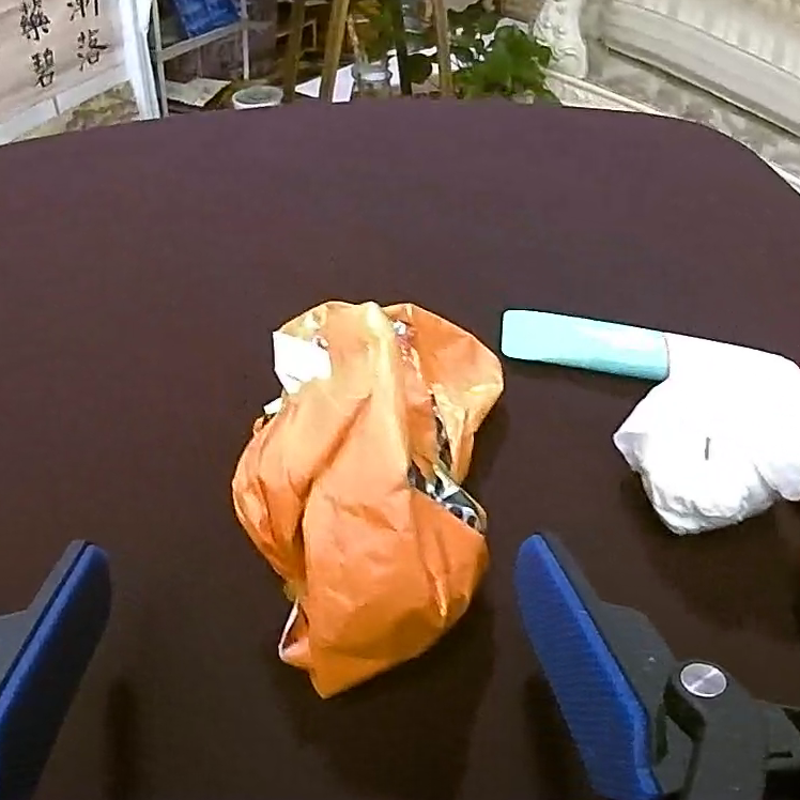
sensor-to-orange bag distance - 10.1 cm
max dimension of the orange bag - 7.0 cm
the orange bag width (real) - 4.8 cm
